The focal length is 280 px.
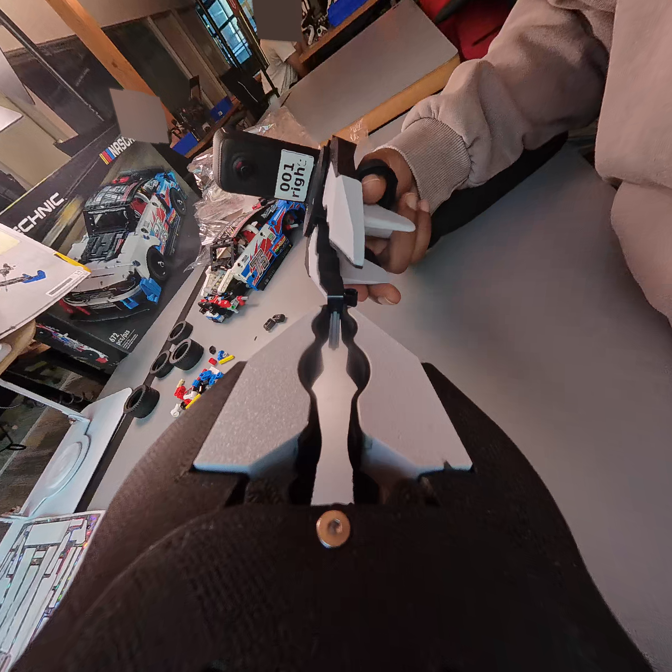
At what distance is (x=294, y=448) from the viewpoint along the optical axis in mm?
69

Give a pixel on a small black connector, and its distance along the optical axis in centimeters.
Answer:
[350,296], 14.7 centimeters

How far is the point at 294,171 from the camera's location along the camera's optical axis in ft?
0.807

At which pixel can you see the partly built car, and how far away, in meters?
[251, 254], 0.419 meters

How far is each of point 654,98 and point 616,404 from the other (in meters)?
0.149

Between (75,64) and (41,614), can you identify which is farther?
(75,64)

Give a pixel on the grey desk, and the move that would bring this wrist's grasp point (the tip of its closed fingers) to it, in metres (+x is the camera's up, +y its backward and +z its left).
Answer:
(509, 327), offset (-0.008, -0.050, -0.125)

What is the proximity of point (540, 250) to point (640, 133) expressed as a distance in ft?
0.289

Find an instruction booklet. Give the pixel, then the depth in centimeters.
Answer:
(33, 276), 41.0 centimeters

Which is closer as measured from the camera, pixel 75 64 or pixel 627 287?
pixel 627 287

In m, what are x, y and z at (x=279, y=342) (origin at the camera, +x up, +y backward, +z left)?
(-0.003, -0.106, 0.021)

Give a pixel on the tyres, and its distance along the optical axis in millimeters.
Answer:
(182, 354), 418 millimeters

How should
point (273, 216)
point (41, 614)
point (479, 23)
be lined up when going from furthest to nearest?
point (479, 23), point (273, 216), point (41, 614)

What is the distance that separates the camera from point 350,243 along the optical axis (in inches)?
5.68

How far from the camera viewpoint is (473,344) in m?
0.209

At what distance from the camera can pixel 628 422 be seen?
143mm

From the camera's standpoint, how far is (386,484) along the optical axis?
7.1 cm

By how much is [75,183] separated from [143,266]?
0.527 feet

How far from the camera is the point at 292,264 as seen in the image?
426mm

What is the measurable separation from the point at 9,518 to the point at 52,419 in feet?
10.741

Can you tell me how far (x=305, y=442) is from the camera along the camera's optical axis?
0.071m

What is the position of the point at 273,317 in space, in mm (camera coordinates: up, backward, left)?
(23, -356, 79)
